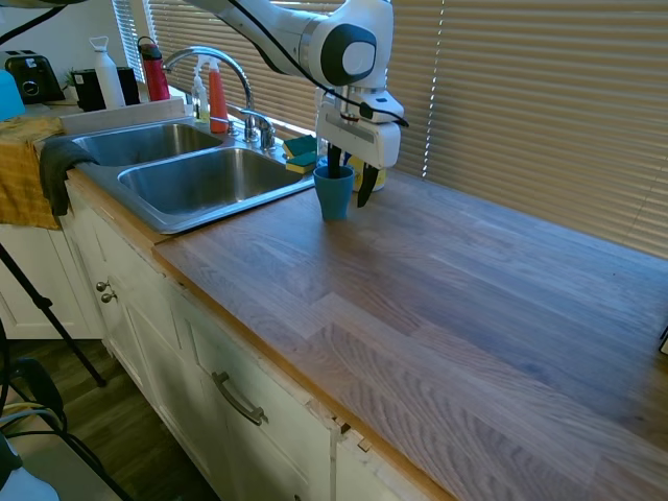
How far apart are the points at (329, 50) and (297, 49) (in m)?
0.057
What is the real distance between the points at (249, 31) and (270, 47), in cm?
4.4
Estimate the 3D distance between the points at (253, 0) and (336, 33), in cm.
12.5
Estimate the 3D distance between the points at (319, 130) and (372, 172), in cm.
15.3
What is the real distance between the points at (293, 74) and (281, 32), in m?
0.061
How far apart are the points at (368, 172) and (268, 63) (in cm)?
24.5
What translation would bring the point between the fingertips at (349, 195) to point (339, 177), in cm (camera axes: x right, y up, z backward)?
-1.9, 3.8, -1.6
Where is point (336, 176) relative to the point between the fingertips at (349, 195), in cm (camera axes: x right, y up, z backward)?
-2.5, 3.9, -1.0
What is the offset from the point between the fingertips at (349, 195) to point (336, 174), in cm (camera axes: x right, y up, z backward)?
-2.5, 4.3, -0.7
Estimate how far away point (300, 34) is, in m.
0.593
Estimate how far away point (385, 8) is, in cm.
61.9
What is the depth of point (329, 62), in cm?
57.9
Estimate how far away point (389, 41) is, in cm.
65.0
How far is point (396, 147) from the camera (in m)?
0.693
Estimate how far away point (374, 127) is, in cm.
67.4
